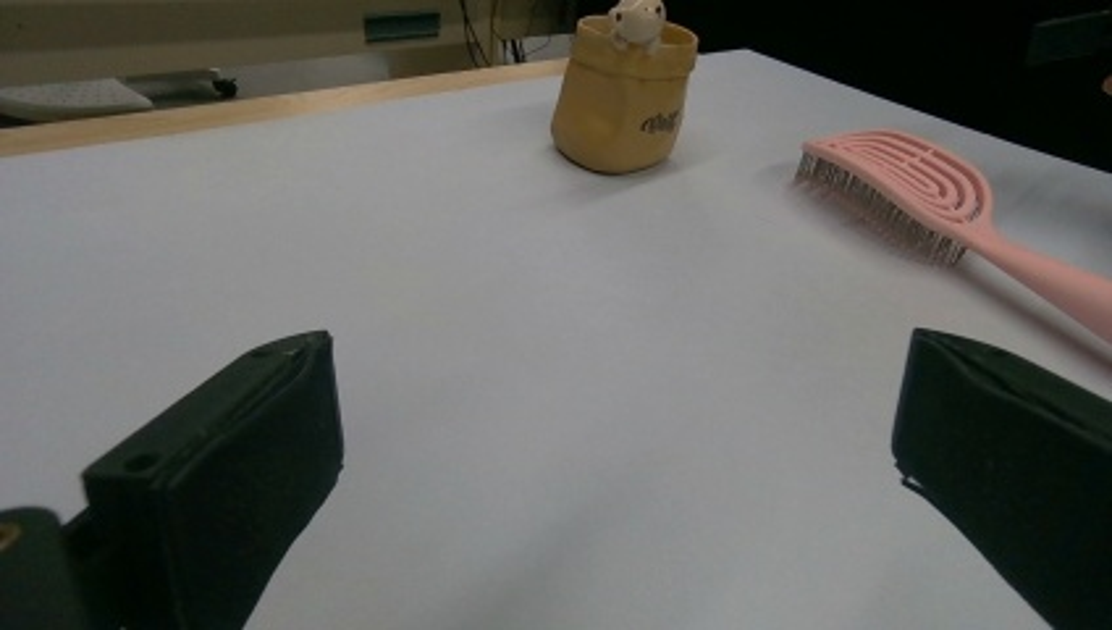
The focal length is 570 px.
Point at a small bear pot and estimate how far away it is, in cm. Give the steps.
Location: (622, 87)
Edges: (604, 173), (636, 45)
Span in pixels = √((636 − 604)² + (173 − 45)²) = 132 px
Actual span ≈ 7.3 cm
Distance = focal length × actual span ÷ span in pixels = 570 × 7.3 ÷ 132 = 31.5 cm
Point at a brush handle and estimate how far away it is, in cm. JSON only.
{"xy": [1071, 287], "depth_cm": 27.0}
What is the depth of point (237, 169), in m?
0.310
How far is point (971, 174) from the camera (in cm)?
33.4
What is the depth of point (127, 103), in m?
1.505
